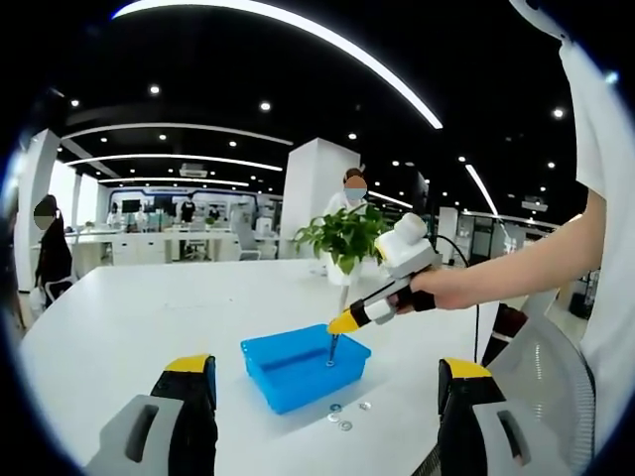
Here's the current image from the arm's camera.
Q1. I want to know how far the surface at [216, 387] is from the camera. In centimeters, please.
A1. 22.8 cm

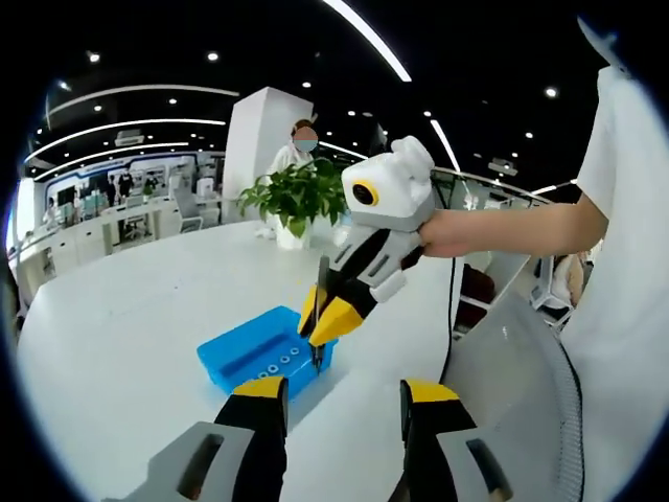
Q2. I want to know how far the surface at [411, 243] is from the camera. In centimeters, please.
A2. 18.6 cm

